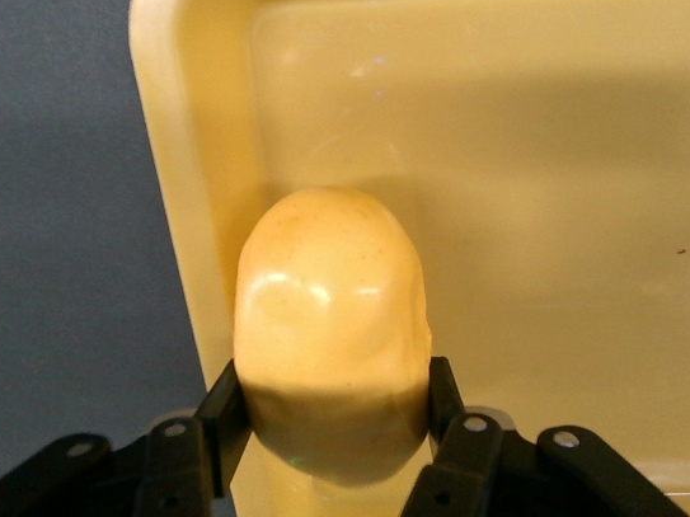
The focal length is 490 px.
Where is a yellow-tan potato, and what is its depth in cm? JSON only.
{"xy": [331, 302], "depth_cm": 12.8}
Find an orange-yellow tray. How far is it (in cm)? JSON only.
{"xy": [569, 160], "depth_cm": 17.1}
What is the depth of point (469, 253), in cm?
18.4
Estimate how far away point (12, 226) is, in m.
0.19
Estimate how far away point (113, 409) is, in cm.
22.0
